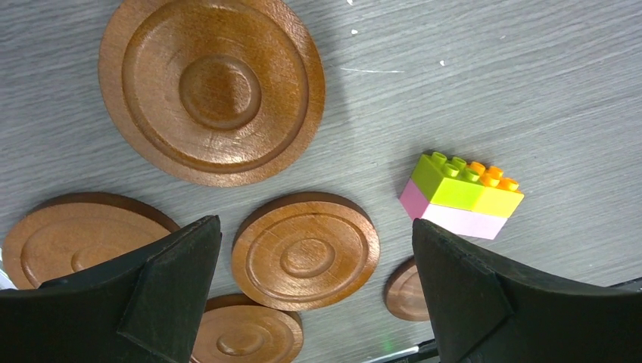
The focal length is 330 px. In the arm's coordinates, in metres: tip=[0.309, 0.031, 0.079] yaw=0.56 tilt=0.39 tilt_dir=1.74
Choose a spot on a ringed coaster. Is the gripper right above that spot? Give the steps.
Ringed coaster: pixel (83, 228)
Where the gripper would land: (300, 160)
Gap right in the image ≈ -0.134 m
Gap up in the image ≈ -0.032 m
Image right, in the arm's axes = (cos(yaw), sin(yaw)) = (cos(0.56), sin(0.56)) = (0.847, 0.531)
Image up, in the arm's axes = (-sin(yaw), cos(yaw)) = (-0.531, 0.847)
Move = gap right × image right + gap up × image up = -0.134 × (0.847, 0.531) + (-0.032) × (-0.531, 0.847) = (-0.097, -0.098) m
Target = tip + move = (0.309, 0.031) + (-0.097, -0.098) = (0.212, -0.067) m
Distance to move = √((-0.097)² + (-0.098)²) = 0.138 m
Lined up (within 0.02 m)? 0.138 ≥ 0.02, so no
